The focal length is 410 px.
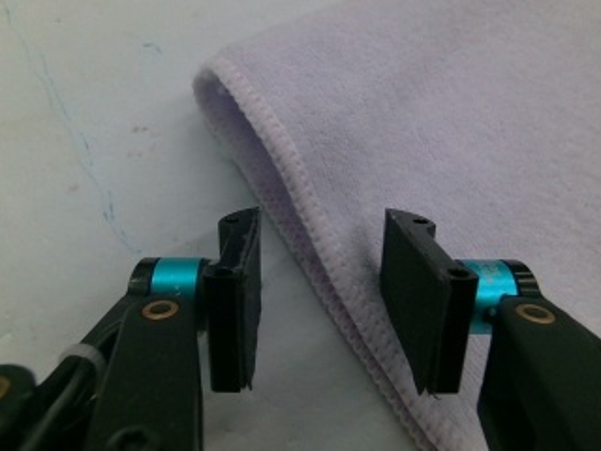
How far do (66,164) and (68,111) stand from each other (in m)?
0.019

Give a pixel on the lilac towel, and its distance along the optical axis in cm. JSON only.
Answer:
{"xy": [487, 123], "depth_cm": 13.5}

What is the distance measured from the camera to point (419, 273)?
7.8cm

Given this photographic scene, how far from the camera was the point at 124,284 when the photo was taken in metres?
0.104

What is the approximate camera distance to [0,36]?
0.132 m

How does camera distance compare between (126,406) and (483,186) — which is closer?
(126,406)

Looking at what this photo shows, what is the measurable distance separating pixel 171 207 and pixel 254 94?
40mm

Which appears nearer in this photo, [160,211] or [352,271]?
[352,271]

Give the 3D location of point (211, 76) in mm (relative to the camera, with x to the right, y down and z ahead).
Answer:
(-23, -38, 102)

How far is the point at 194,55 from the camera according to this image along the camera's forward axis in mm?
138

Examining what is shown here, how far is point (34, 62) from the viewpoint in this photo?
129mm

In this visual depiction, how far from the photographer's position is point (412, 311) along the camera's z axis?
0.266ft

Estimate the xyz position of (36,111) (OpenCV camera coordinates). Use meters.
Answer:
(-0.082, -0.035, 0.122)

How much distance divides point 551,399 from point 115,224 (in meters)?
0.103

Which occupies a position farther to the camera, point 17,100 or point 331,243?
point 17,100

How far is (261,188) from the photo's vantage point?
101mm

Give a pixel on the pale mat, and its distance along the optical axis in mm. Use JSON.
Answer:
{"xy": [6, 170], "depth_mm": 113}

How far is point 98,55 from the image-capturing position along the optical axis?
133 millimetres

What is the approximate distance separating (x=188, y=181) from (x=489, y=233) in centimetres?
8.5
